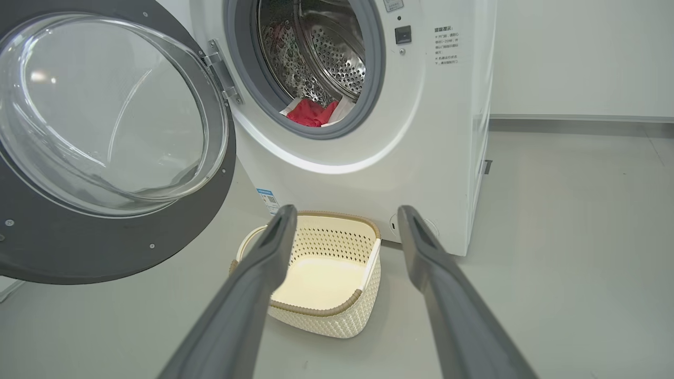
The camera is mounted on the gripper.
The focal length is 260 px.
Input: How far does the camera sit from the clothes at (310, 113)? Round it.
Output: The distance between the lens and the clothes at (310, 113) is 55 centimetres.
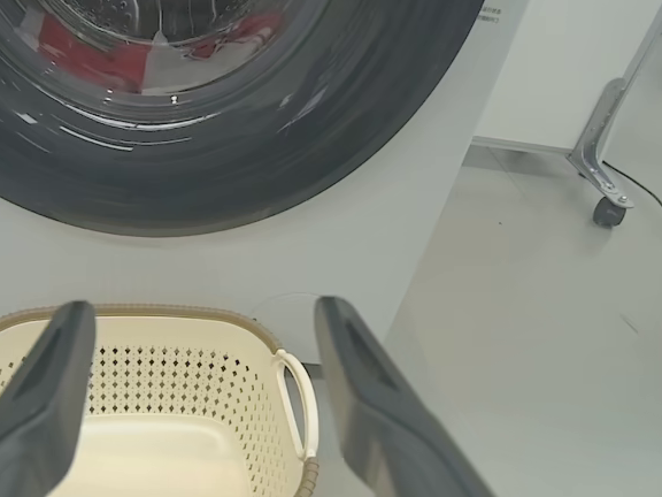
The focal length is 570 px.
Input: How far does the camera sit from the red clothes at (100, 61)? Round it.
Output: The distance between the lens and the red clothes at (100, 61) is 42 centimetres.
